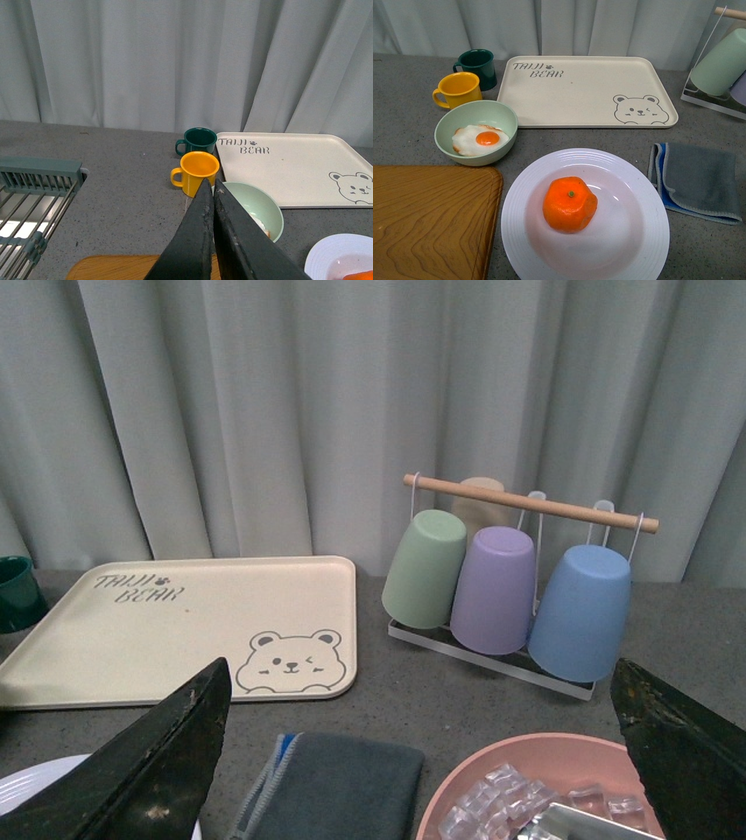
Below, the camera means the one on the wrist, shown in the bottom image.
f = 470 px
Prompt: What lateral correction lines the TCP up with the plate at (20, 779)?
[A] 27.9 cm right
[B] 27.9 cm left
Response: B

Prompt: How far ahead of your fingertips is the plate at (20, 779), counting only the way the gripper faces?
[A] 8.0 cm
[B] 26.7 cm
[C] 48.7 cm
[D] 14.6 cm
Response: D

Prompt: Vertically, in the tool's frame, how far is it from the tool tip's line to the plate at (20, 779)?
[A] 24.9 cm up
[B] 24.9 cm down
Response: B

